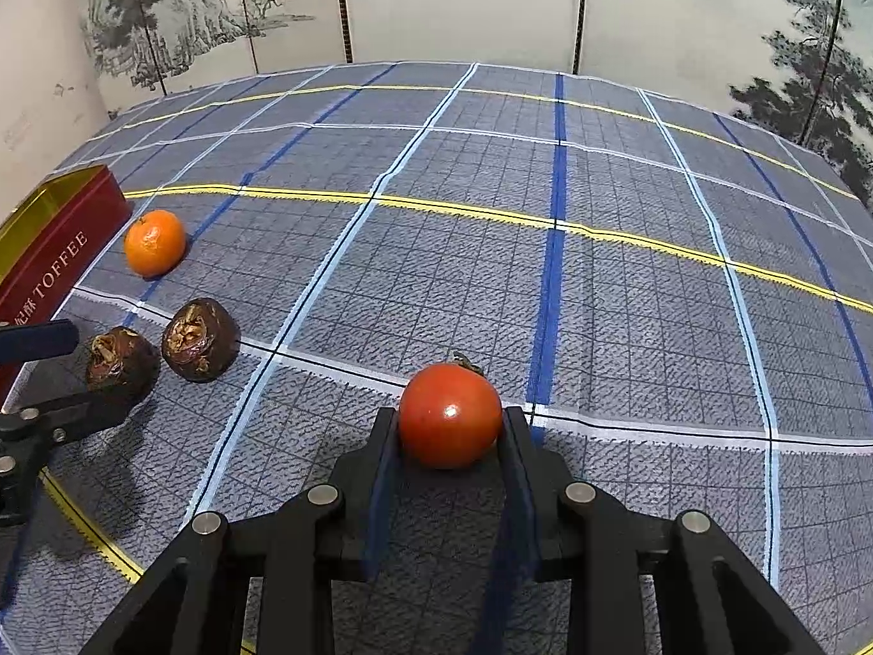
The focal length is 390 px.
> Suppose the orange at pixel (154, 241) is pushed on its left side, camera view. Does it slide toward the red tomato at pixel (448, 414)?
yes
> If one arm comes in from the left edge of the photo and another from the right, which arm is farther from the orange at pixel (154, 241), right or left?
right
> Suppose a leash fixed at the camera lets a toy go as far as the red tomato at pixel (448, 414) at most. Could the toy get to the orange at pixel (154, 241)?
no
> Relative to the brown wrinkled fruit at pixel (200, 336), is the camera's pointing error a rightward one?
yes
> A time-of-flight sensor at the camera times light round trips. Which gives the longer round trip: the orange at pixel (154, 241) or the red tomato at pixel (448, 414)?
the orange
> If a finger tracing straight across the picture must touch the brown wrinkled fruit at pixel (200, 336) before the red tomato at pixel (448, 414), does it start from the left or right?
left
